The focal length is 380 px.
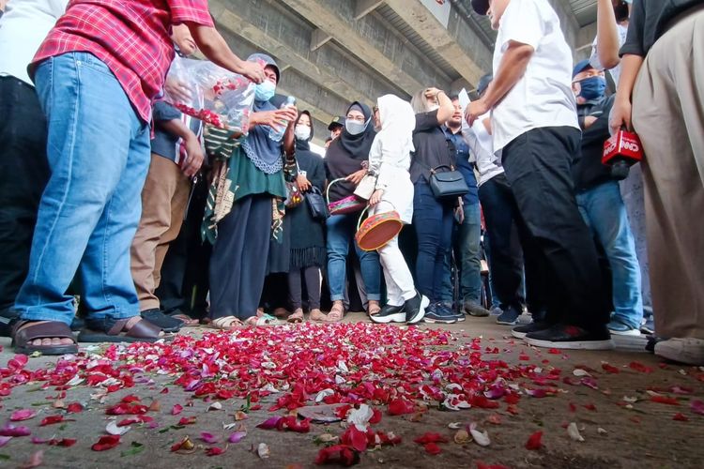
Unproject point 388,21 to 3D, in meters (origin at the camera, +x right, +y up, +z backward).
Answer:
(0.69, 4.08, -7.19)

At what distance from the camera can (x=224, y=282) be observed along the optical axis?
8.48 feet

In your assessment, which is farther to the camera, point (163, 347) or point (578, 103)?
point (578, 103)

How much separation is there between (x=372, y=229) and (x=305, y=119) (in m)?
1.85

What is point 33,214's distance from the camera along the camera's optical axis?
1850 mm

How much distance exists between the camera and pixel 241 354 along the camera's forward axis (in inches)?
57.2

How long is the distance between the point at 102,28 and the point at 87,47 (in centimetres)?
10

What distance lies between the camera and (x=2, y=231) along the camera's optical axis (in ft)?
5.76

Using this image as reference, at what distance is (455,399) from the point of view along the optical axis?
3.01 ft

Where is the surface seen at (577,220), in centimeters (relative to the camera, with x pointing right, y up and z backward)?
(104, 6, -173)

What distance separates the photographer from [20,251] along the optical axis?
5.94 ft

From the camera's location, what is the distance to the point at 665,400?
3.05 feet

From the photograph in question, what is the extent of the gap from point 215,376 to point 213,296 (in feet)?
4.97

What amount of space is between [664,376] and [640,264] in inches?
53.2

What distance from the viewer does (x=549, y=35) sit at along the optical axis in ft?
6.39

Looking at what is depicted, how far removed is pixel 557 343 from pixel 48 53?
2.42 metres

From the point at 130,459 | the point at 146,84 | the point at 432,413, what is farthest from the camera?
the point at 146,84

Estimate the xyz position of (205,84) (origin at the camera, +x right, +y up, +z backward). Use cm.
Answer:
(-89, 91, -228)

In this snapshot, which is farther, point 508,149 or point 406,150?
point 406,150

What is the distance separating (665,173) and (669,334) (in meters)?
0.63

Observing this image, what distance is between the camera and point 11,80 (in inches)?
70.2

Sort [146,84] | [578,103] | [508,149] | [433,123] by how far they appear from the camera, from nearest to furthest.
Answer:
[146,84] → [508,149] → [578,103] → [433,123]

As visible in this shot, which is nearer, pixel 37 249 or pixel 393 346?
pixel 37 249
